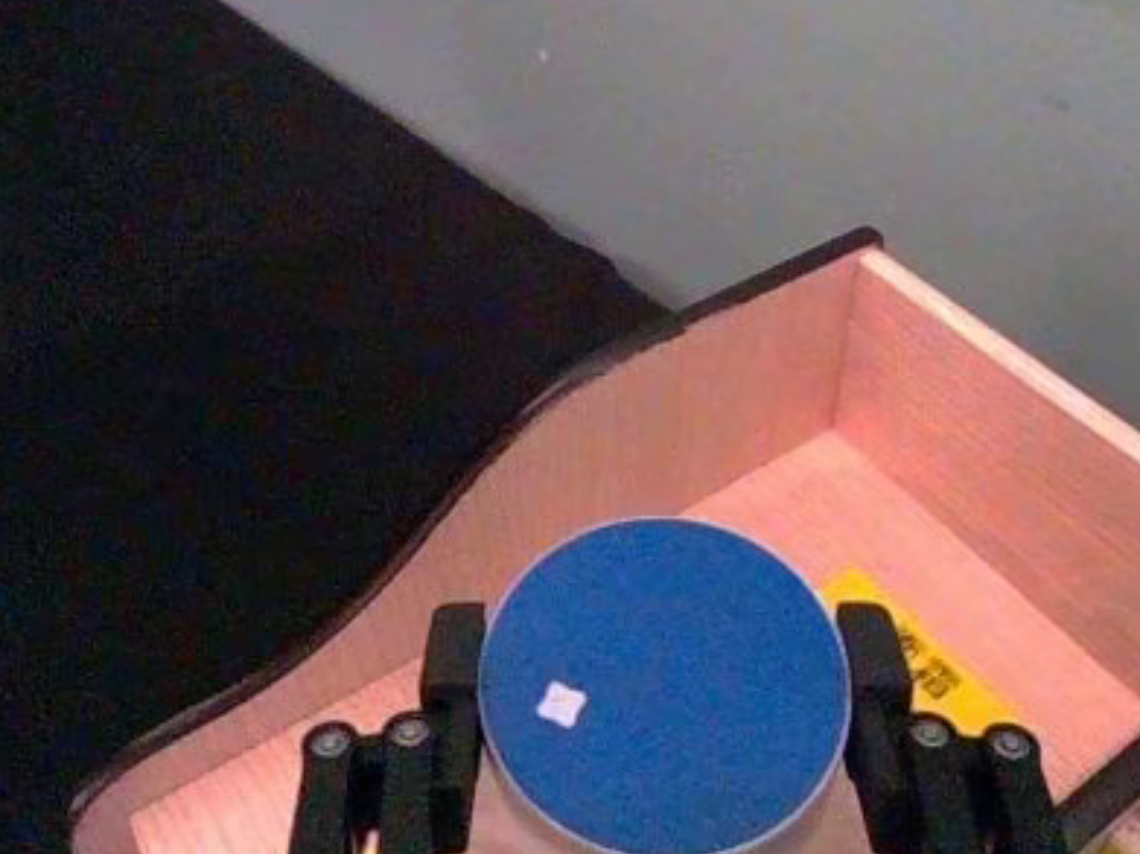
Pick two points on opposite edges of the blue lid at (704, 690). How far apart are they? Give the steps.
Actual size ≈ 4.6 cm
Opposite edges: (479, 690), (846, 690)
Apparent size = 846 - 479 = 367 px
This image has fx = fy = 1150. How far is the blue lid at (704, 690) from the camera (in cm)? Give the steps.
Depth = focal length × actual size / apparent size = 1150 × 4.6 / 367 = 14.4 cm
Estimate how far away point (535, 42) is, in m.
0.445
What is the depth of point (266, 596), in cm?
34.8
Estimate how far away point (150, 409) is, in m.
0.408
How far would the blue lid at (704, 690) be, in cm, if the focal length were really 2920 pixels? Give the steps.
Depth = focal length × actual size / apparent size = 2920 × 4.6 / 367 = 36.6 cm
